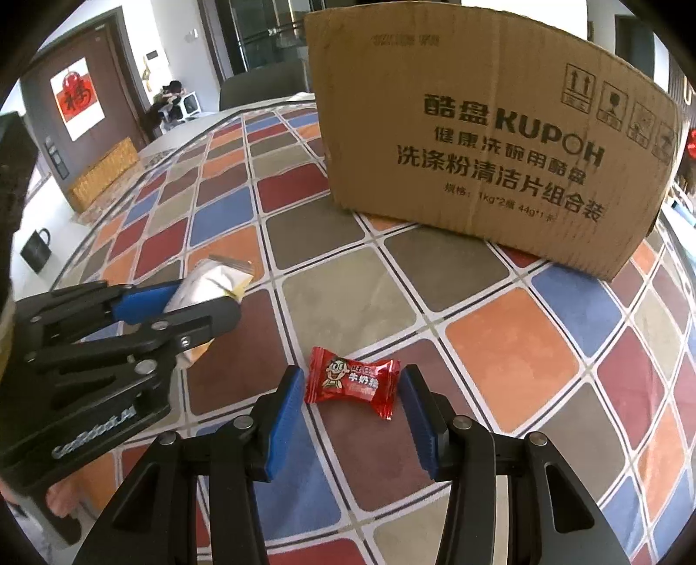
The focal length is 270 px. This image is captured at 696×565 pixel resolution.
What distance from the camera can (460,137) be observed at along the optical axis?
11.5 centimetres

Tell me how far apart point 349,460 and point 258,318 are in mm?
97

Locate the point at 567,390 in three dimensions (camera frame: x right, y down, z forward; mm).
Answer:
(118, 50, 105)

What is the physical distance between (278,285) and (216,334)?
6.2 cm

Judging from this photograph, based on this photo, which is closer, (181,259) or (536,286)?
(536,286)

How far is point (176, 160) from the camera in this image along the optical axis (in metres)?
0.393

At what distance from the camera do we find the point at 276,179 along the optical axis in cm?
25.3

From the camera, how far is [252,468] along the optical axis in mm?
61

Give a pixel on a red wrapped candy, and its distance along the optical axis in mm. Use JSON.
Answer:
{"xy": [353, 383], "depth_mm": 113}

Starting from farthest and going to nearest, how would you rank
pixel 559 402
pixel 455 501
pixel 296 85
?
pixel 296 85 > pixel 559 402 > pixel 455 501

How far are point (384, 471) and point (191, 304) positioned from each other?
11.7 centimetres

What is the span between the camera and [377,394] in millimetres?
112

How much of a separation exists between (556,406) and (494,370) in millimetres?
44

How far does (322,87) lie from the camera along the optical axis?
0.118 meters

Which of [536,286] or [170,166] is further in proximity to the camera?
[170,166]

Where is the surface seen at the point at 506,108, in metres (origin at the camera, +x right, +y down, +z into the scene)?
(0.075, -0.093, 0.089)

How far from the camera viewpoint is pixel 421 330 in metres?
0.139

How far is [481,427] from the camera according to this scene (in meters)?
0.071
